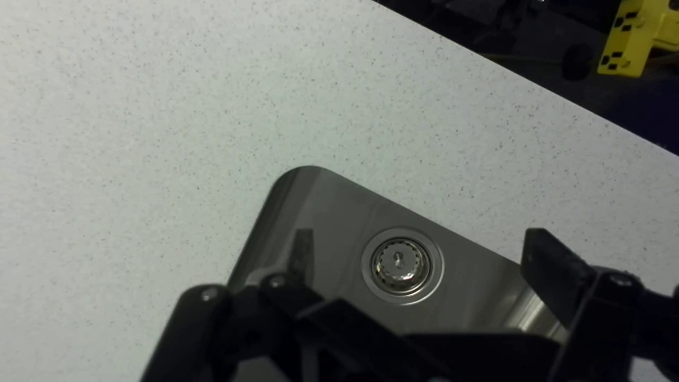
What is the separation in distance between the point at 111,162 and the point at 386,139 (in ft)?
0.907

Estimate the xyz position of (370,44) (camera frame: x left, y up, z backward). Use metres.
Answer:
(-0.027, 0.132, -0.350)

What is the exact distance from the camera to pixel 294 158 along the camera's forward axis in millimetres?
376

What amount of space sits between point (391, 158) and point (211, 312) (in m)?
0.287

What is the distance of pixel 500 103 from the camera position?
1.152 ft

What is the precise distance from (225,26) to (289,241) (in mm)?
211

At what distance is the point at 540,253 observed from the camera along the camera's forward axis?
0.144 m

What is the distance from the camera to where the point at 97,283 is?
1.377ft

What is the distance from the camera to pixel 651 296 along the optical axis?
0.377 ft

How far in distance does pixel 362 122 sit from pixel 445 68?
0.088m

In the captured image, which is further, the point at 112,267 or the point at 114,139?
the point at 112,267

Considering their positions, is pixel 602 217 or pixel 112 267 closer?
pixel 602 217

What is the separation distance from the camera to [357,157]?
14.61 inches

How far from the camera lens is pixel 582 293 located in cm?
12.1

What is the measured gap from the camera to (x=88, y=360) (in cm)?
43.9

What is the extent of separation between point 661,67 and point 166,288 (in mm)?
620

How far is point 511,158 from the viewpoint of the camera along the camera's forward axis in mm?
359

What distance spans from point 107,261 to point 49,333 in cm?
11.9

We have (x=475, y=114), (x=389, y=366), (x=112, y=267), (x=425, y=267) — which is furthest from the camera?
(x=112, y=267)

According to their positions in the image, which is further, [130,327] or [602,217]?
[130,327]

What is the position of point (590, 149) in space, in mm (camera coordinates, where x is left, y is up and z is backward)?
(-225, 38, -351)

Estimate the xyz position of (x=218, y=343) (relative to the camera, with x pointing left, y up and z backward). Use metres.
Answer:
(0.030, -0.037, -0.095)

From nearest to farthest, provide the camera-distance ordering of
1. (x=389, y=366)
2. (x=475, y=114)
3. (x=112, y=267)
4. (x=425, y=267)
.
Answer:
(x=389, y=366) < (x=475, y=114) < (x=425, y=267) < (x=112, y=267)
